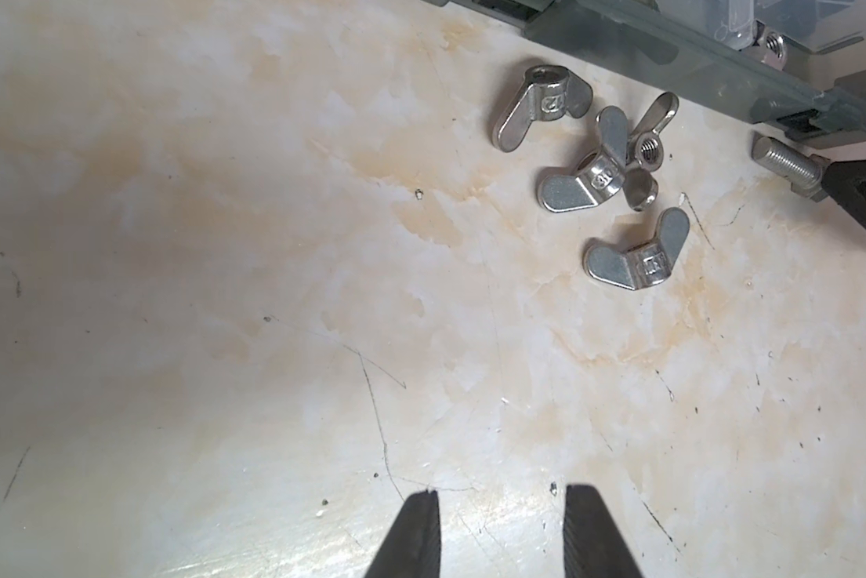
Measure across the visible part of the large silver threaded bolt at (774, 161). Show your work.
Real span ~ 4.4 cm
Endpoints: (750, 152), (820, 180)
Span in the image = sqrt((820 - 750)**2 + (180 - 152)**2) = 75 px
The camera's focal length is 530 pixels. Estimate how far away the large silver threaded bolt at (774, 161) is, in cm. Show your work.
Distance from the camera = focal length * real span / span in the image = 530 * 4.4 / 75 = 31.1 cm
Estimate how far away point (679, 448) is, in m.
0.253
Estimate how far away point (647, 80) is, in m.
0.254
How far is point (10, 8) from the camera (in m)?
0.143
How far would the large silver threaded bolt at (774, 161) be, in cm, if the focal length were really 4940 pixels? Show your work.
Distance from the camera = focal length * real span / span in the image = 4940 * 4.4 / 75 = 289.8 cm
